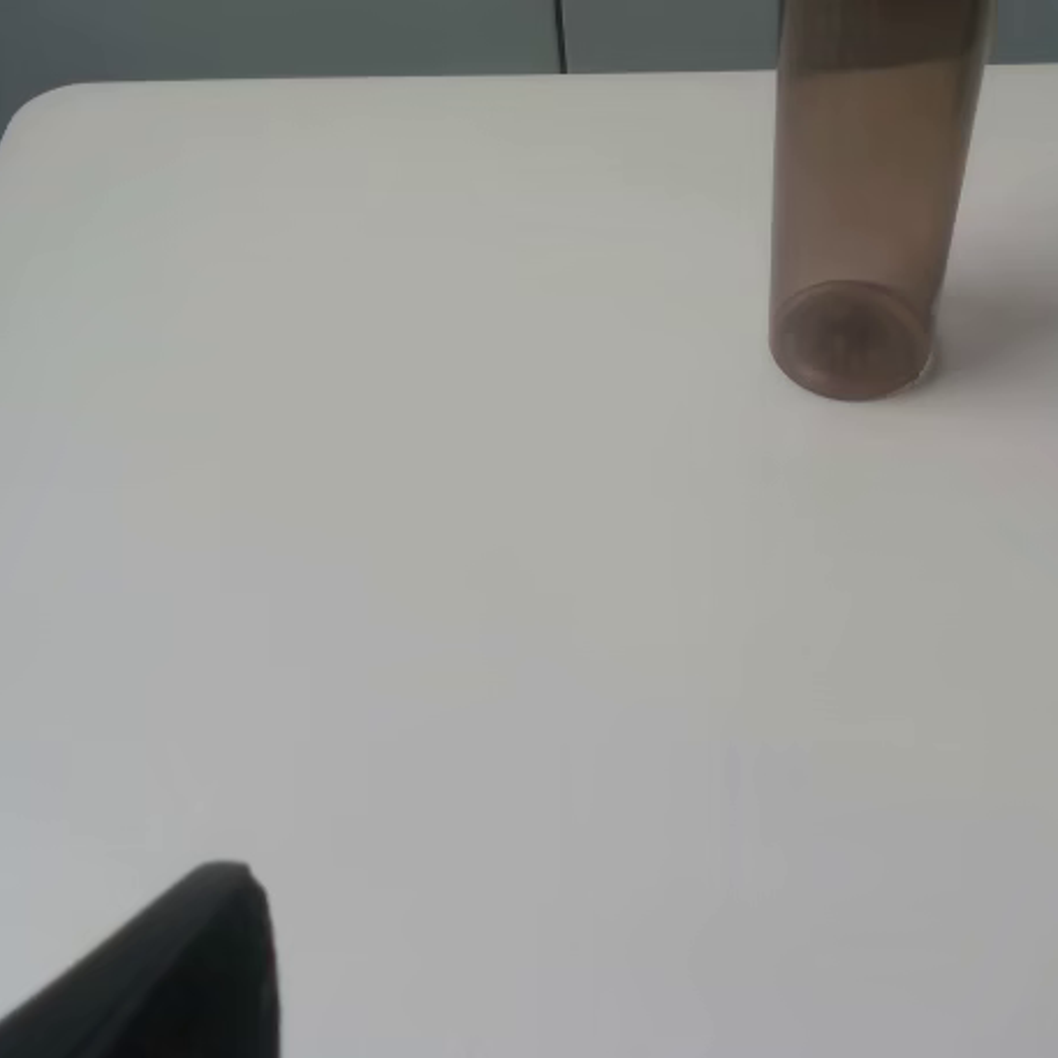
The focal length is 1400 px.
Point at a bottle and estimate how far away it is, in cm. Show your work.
Location: (878, 75)
Edge pixels: (776, 195), (957, 201)
Span in pixels = sqrt((957 - 776)**2 + (201 - 195)**2) = 181 px
Real span ~ 5.8 cm
Distance = focal length * real span / span in pixels = 1400 * 5.8 / 181 = 44.9 cm
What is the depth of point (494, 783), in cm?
41.2
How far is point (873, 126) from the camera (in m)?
0.42
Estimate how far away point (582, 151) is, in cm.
60.9
